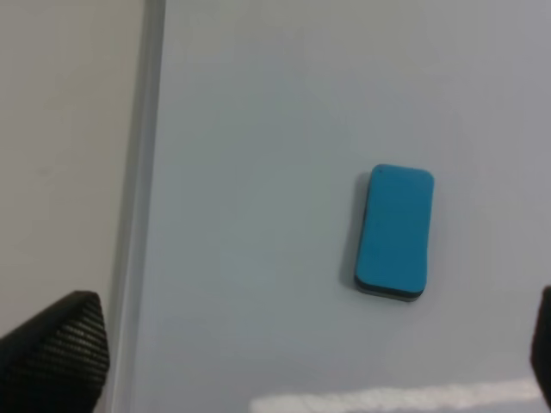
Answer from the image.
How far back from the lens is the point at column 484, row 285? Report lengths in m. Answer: 0.394
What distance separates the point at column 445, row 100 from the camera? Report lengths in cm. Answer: 45.1
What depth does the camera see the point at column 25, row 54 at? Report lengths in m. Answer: 0.415
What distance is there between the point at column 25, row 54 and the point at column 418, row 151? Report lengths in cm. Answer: 32.3
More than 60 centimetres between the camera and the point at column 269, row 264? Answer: Nope.
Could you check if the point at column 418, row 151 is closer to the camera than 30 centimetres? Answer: Nope.
